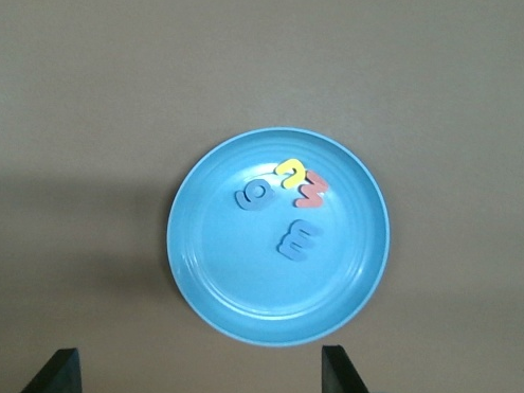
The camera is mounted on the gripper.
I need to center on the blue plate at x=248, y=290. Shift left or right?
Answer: I'm going with right.
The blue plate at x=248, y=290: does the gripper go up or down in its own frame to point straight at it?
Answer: The gripper should go down.
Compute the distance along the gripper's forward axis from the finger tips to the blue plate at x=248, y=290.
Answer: 8.5 in forward.
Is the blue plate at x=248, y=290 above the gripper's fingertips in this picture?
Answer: Yes.
